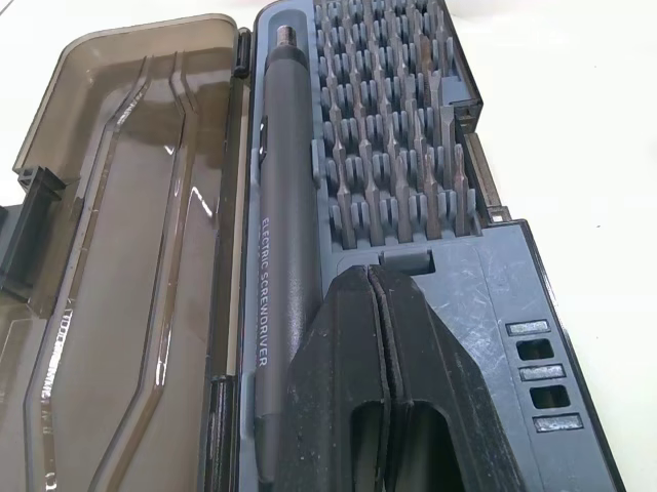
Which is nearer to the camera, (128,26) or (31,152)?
(31,152)

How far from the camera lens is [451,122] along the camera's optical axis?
0.124m

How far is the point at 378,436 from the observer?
0.193ft

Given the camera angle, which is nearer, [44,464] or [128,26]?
[44,464]

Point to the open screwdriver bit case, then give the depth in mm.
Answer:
(492, 309), 97 mm

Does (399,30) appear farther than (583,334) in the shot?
Yes

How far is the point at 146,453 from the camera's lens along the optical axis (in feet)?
0.345

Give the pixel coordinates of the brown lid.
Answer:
(132, 235)

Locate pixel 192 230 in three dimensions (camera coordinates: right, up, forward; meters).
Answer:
(-0.047, 0.006, 0.141)

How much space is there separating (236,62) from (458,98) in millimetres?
85

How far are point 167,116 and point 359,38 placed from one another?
0.289 feet

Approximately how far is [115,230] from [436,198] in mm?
113

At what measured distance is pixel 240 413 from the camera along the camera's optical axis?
9.1cm

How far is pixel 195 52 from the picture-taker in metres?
0.188

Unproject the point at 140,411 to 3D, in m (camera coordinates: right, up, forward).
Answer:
(-0.052, -0.045, 0.111)

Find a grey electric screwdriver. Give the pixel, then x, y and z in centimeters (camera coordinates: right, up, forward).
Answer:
[279, 216], at (-1.3, 0.8, 10.8)

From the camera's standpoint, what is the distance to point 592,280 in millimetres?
116

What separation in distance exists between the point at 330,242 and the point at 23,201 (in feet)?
0.387

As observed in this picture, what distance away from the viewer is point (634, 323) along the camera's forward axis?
0.109 m

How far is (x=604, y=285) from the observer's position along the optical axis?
11.5 centimetres
